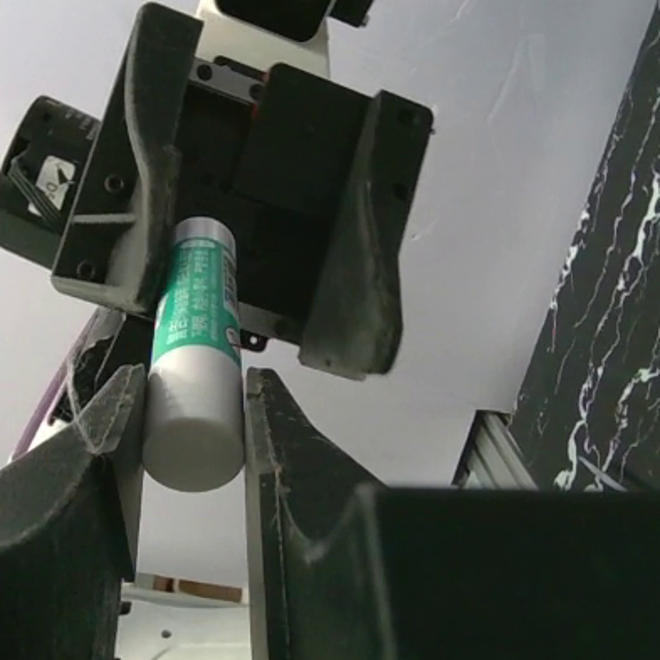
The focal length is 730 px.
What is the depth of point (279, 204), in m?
0.254
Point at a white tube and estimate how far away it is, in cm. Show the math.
Position in the image: (195, 363)
Opposite edges: (151, 354), (239, 354)
Span in pixels = 239 − 151 = 88 px
Real span ≈ 1.8 cm
Distance from the camera = focal length × real span / span in pixels = 730 × 1.8 / 88 = 14.9 cm
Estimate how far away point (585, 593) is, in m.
0.031
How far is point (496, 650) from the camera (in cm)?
2.9
